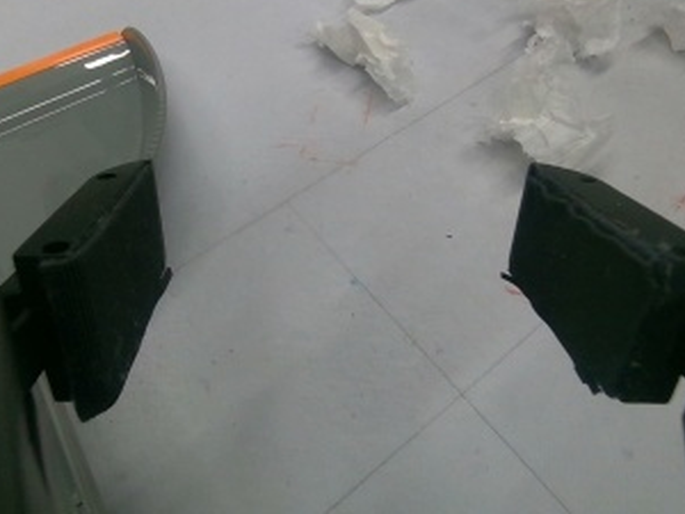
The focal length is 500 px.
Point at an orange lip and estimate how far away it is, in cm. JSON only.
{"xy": [71, 53], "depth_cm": 23.5}
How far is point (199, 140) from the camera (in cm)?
20.9
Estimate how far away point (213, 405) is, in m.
0.15
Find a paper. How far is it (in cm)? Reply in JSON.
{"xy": [359, 39], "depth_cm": 21.9}
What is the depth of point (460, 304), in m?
0.17
